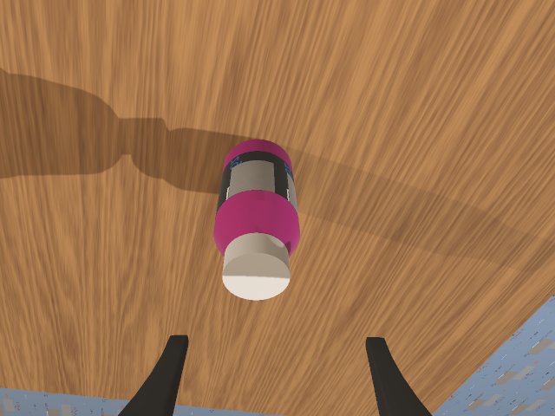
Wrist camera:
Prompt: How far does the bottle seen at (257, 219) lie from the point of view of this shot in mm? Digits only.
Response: 177

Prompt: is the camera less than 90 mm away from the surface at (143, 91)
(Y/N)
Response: N

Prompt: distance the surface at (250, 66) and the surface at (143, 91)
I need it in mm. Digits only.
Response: 61

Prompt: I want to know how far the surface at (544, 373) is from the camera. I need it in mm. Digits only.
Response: 1727

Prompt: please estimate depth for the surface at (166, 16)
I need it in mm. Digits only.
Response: 192

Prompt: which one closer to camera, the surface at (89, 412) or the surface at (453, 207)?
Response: surface at (453, 207)

